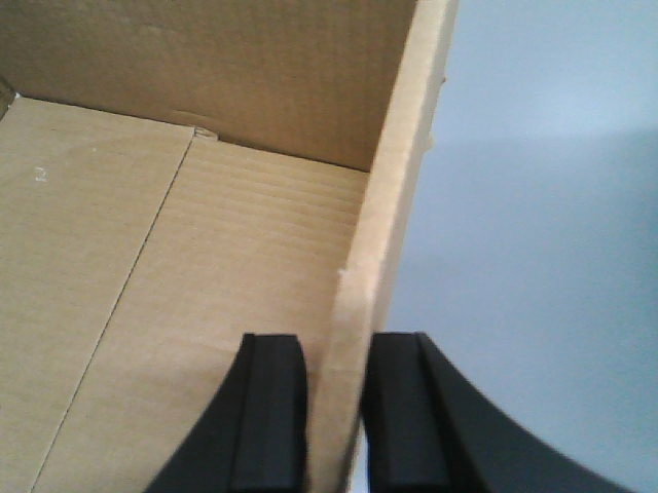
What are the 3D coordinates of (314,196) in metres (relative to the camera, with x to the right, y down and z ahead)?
(-0.008, -0.021, 0.321)

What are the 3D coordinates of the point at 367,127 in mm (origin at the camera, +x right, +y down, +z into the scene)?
(22, -58, 284)

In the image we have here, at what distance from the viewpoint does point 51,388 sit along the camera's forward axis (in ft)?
0.926

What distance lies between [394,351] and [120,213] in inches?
10.67

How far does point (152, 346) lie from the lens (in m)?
0.288

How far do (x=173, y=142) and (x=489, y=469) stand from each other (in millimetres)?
318

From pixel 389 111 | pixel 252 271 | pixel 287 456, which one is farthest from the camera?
pixel 252 271

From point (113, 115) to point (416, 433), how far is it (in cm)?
33.7

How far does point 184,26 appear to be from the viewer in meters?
0.250

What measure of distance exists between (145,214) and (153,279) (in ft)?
0.151

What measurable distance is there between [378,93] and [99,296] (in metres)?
0.200

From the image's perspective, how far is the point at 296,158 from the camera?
334mm

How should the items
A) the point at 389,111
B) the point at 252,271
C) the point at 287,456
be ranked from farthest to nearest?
the point at 252,271 → the point at 389,111 → the point at 287,456

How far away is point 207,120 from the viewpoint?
1.076ft

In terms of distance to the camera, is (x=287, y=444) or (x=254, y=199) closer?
(x=287, y=444)

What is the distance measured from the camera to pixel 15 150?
34.5 centimetres

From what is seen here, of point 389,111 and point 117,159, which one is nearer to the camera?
point 389,111

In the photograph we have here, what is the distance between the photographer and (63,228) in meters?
0.322

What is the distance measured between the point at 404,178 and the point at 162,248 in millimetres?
243

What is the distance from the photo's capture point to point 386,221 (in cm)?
9.6

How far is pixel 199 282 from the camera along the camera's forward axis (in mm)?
301

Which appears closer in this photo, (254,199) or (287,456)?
(287,456)

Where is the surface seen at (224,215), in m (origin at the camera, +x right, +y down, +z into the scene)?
(-0.065, -0.010, 0.319)
